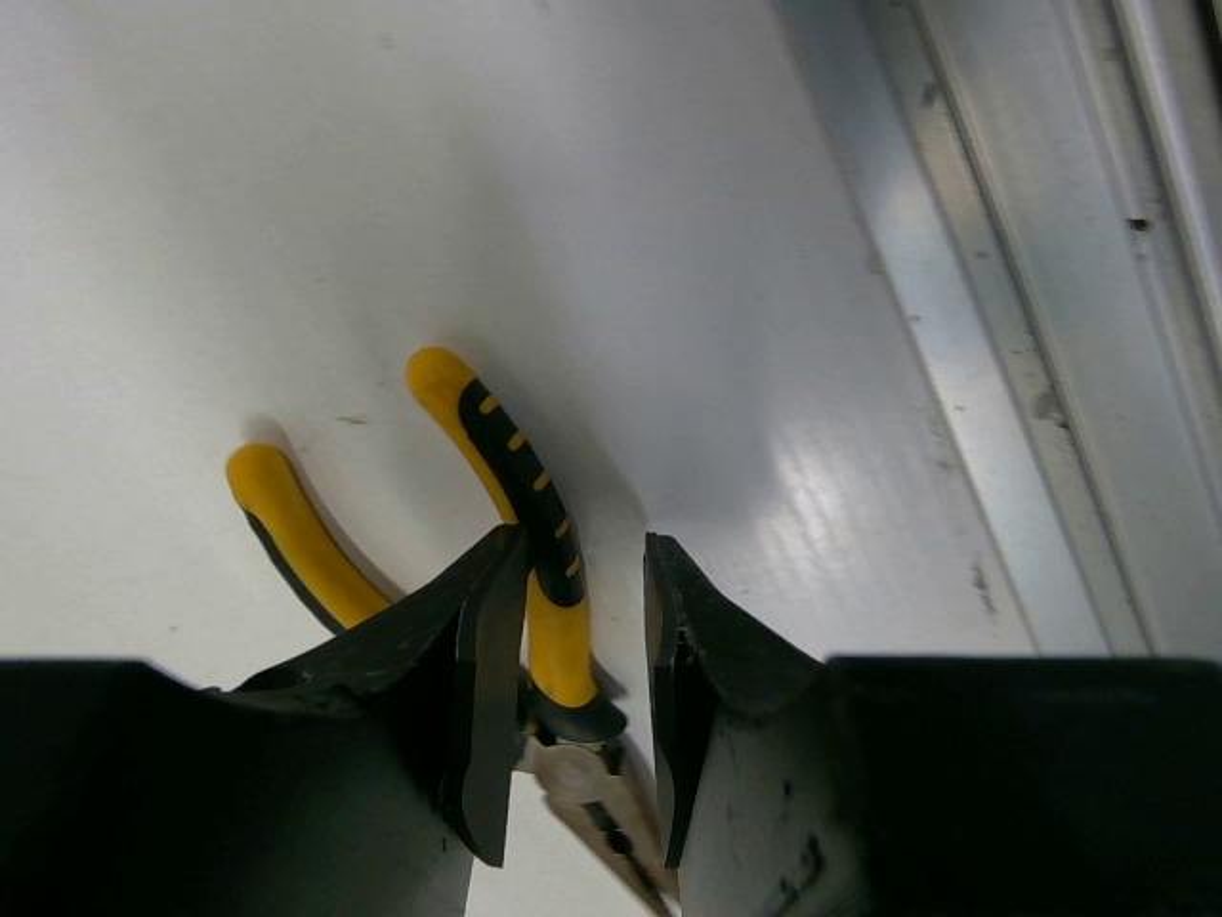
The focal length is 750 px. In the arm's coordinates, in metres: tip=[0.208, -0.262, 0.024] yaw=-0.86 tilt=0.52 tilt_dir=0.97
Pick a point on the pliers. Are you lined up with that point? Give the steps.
Pliers: at (575, 753)
Going straight down, the gripper lands at: (592, 518)
Error right in the picture: about -0.003 m
Error up in the picture: about -0.056 m
Picture right, in the arm's axes = (cos(yaw), sin(yaw)) = (cos(-0.86), sin(-0.86)) = (0.652, -0.758)
Picture up, in the arm's axes = (-sin(yaw), cos(yaw)) = (0.758, 0.652)
Move = error right * picture right + error up * picture up = -0.003 * (0.652, -0.758) + (-0.056) * (0.758, 0.652) = (-0.044, -0.034) m
Target = tip + move = (0.208, -0.262) + (-0.044, -0.034) = (0.164, -0.296) m
Distance to move = sqrt((-0.044)^2 + (-0.034)^2) = 0.056 m
Lined up (within 0.02 m)? 0.056 >= 0.02, so no
